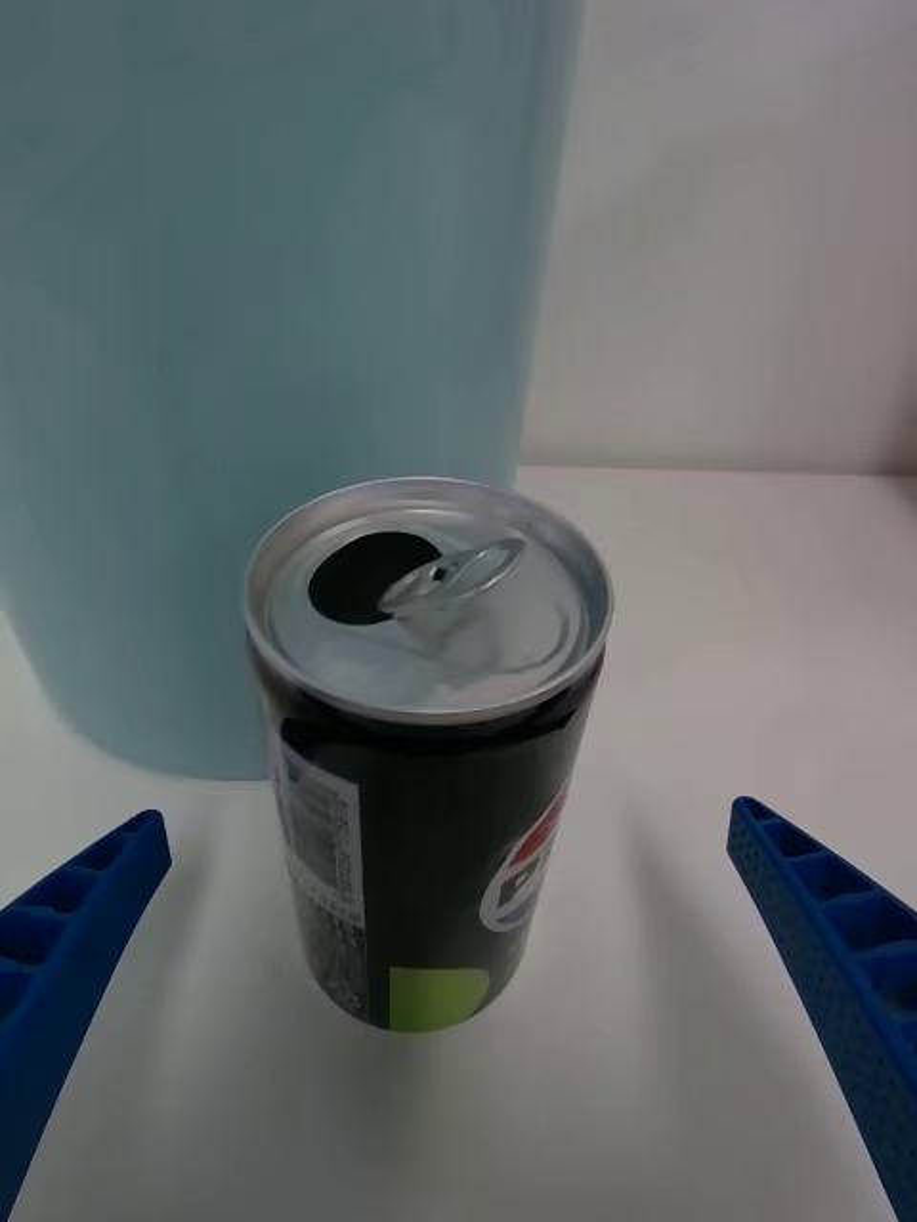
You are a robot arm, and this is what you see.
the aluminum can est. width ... 5 centimetres
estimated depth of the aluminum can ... 9 centimetres
